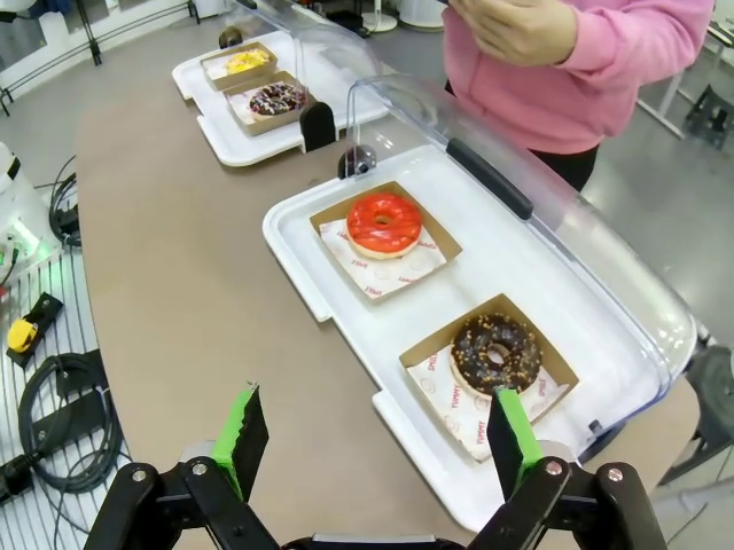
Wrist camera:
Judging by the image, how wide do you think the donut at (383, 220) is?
About 8.8 centimeters
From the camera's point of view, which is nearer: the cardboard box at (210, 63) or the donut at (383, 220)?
The donut
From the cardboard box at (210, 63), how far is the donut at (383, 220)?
About 61.8 centimeters
